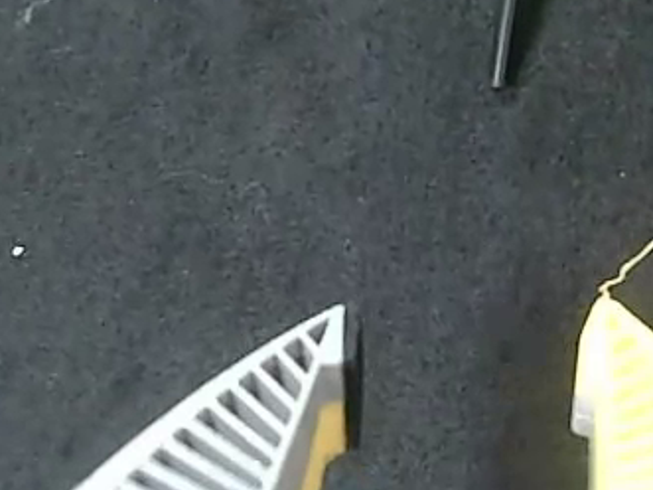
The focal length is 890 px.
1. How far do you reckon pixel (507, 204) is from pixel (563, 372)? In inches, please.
1.2
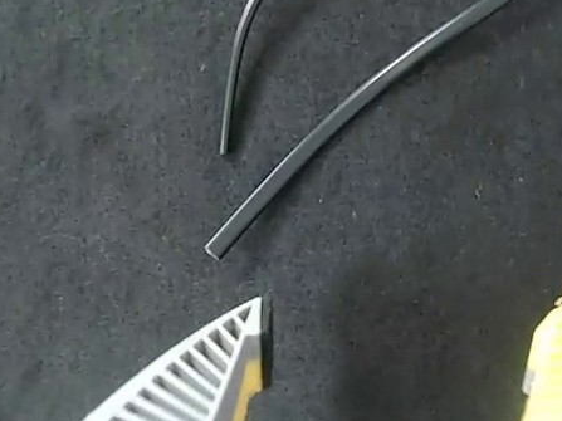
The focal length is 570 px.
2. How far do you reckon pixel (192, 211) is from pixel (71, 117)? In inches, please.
2.1
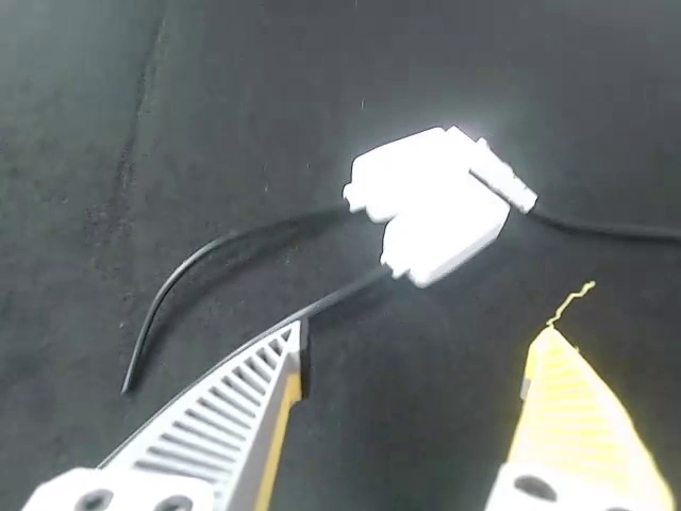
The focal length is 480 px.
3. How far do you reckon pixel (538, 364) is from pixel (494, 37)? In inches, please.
10.8
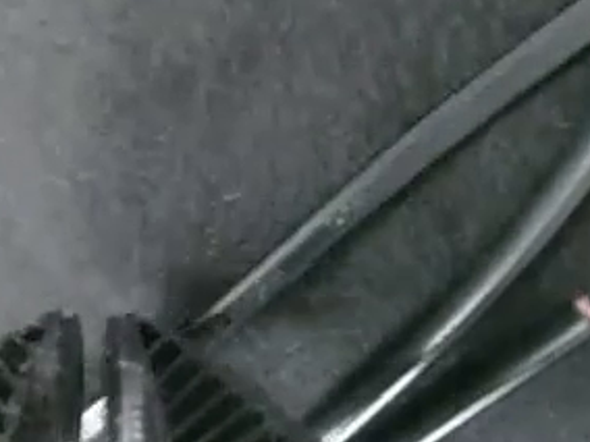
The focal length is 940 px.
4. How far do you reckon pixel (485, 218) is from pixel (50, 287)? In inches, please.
2.4
